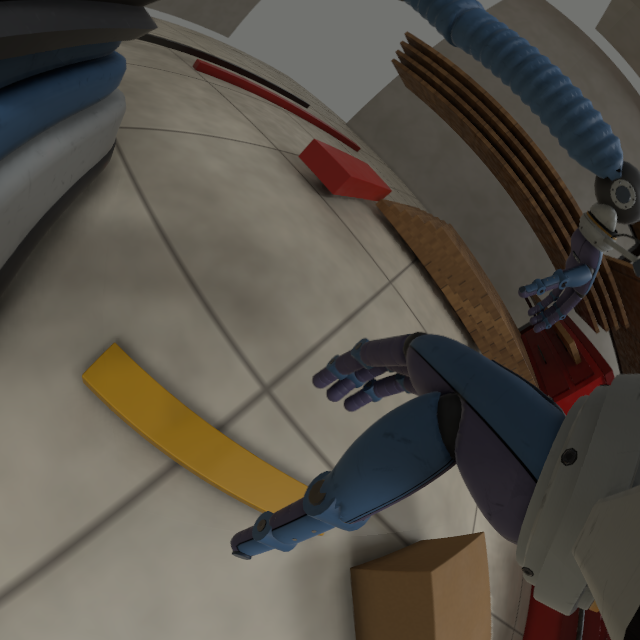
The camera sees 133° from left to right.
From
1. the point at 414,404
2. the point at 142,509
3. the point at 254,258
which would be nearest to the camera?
the point at 414,404

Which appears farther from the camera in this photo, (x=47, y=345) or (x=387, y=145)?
(x=387, y=145)

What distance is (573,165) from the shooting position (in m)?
2.108

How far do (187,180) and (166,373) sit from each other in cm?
37.6

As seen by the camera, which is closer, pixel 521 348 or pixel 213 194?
pixel 213 194

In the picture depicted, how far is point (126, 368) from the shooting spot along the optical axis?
0.697 feet

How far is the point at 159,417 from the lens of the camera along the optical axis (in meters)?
0.213

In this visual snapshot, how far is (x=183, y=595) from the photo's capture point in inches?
5.40

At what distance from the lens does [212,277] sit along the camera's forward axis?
1.212ft

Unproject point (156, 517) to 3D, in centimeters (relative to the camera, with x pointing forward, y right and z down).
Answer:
(17.2, -14.6, 17.7)

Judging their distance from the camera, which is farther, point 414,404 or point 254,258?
point 254,258

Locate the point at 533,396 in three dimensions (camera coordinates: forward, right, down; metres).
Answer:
(0.060, 0.061, 0.022)

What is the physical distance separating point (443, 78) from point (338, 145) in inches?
34.80

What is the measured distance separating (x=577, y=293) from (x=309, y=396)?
45.6 centimetres

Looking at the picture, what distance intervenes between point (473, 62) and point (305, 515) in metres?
4.672

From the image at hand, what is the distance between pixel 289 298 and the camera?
0.461m

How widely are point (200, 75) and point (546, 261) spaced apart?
4.098 m

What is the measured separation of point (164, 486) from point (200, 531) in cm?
5.5

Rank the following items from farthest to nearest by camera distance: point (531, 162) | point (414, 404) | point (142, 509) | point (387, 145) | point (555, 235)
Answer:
point (387, 145) → point (555, 235) → point (531, 162) → point (142, 509) → point (414, 404)

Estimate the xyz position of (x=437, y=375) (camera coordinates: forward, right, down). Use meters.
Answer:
(0.093, 0.043, 0.020)

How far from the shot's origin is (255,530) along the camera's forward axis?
0.102 metres

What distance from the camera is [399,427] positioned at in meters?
0.080

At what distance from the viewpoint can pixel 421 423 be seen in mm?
76
